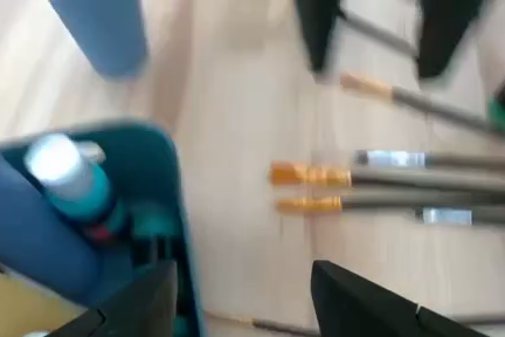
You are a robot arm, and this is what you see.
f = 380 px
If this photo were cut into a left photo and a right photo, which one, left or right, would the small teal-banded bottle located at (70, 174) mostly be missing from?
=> right
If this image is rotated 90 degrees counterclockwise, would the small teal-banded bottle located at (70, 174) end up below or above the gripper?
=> below
